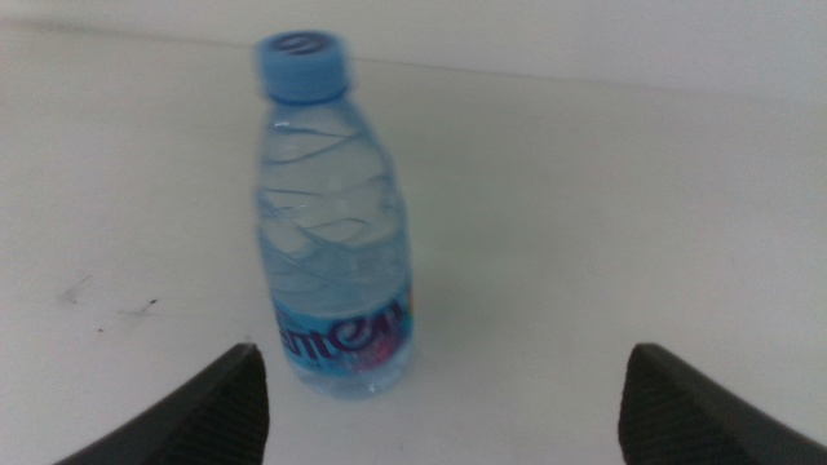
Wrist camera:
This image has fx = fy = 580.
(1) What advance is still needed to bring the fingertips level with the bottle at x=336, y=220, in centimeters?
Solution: Roughly 11 cm.
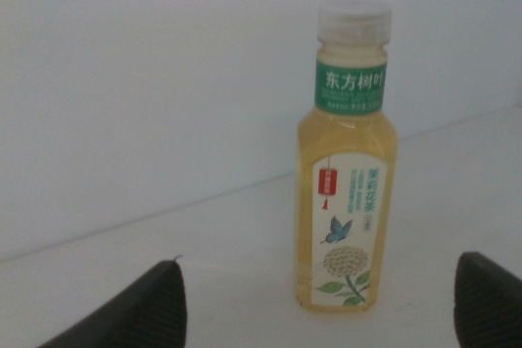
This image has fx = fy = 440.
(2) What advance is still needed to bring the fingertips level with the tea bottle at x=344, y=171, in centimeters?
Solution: Roughly 14 cm.
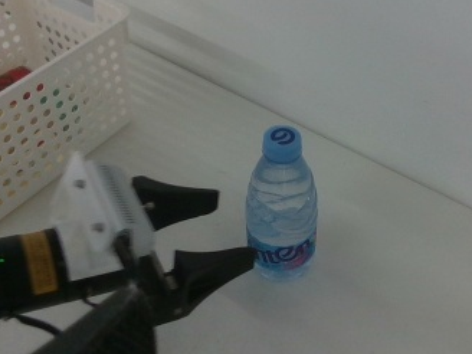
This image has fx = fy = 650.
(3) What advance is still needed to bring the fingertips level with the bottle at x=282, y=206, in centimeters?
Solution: Roughly 40 cm.
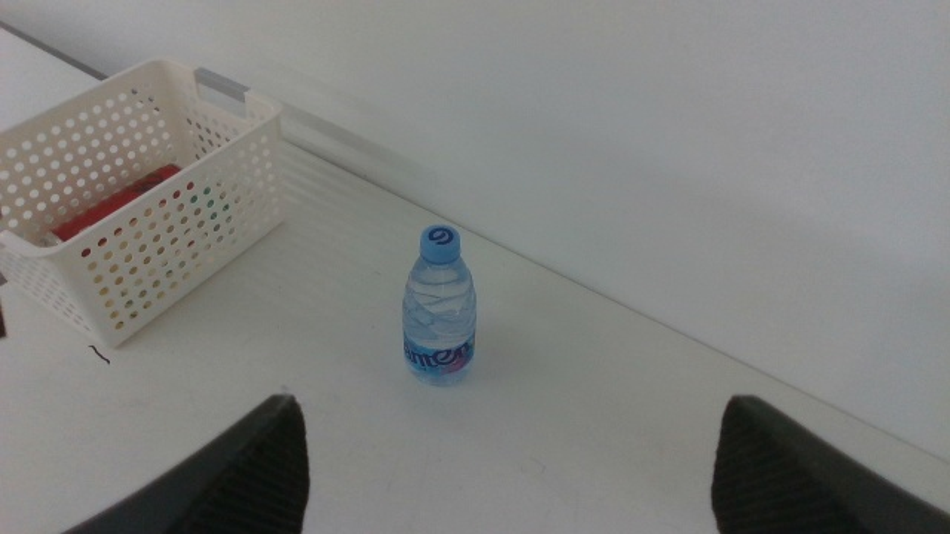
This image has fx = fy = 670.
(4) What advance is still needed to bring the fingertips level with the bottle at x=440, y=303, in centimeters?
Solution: Roughly 40 cm.
